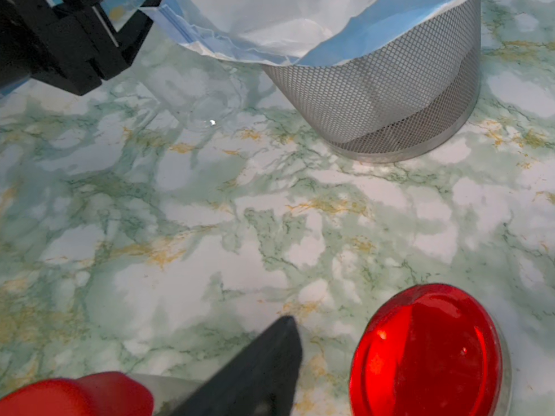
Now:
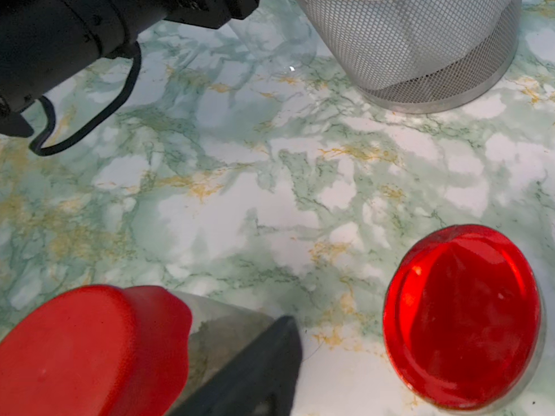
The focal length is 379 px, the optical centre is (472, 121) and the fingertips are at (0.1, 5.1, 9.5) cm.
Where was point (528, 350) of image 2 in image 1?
[490, 405]
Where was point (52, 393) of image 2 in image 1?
out of view
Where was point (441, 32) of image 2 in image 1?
[402, 88]
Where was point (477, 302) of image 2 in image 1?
[440, 361]
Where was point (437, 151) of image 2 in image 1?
[405, 199]
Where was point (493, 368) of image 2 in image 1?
out of view
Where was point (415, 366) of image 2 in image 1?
out of view
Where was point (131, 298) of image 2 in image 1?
[87, 389]
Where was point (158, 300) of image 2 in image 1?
[117, 388]
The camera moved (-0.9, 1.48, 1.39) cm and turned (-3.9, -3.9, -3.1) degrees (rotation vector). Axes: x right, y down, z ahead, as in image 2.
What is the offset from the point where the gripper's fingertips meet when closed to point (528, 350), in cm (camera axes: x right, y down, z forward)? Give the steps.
Same point in image 1: (490, 405)
Lens distortion: small
Without the rotation = (490, 405) rotated by (3.9, 3.9, 3.1) degrees = (500, 369)
Parallax in x = 500 - 528 = -28 px
Pixels from centre = 500 - 472 = 28 px
Depth = (focal length * move right - pixels from centre * move ahead) / parallax = (379 * (-0.9) - 28 * 1.39) / (-28) = (-341.1 - 38.92) / (-28) = -380.02 / (-28) = 13.6 cm
Right of the camera: about 2.0 cm
Down from the camera: about 7.7 cm
Offset = (right, down, depth) - fingertips = (2.0, 7.7, 13.6) - (0.1, 5.1, 9.5) = (1.9, 2.6, 4.1) cm
Between the fingers? no
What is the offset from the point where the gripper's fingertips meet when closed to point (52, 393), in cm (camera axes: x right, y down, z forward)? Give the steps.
Same point in image 1: out of view, so can't triangulate
Depth by eye: about 14.5 cm
Right of the camera: about -16.2 cm
Down from the camera: about 9.7 cm
Offset = (right, down, depth) - fingertips = (-16.2, 9.7, 14.5) - (0.1, 5.1, 9.5) = (-16.3, 4.6, 5.0) cm
Between the fingers? no
